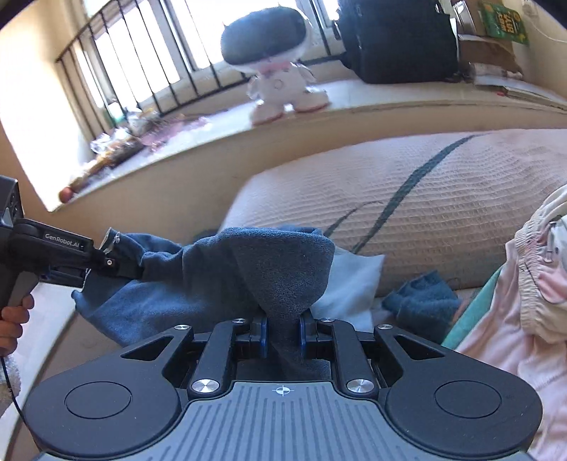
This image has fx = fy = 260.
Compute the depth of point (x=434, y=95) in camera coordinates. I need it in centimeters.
Roughly 47.5 centimeters
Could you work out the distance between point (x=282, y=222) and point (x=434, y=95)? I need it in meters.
Roughly 0.493 meters
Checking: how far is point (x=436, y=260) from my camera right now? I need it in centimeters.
Roughly 27.1 centimeters
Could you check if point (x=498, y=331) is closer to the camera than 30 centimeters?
Yes
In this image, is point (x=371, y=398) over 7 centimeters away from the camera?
No
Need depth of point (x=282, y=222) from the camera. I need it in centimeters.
Roughly 36.7 centimeters
